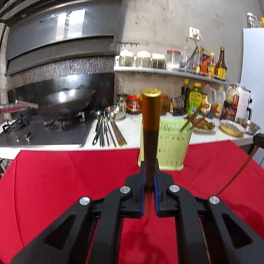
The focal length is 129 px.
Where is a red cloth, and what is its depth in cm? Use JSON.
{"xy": [64, 181], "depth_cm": 28.4}
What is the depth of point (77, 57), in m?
0.587
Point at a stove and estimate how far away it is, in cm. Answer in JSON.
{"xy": [44, 133], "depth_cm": 47.8}
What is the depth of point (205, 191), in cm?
30.0
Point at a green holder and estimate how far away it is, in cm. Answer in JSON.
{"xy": [173, 143], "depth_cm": 33.7}
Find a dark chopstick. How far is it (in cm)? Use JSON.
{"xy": [150, 118], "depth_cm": 5.1}
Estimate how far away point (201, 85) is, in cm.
83.8
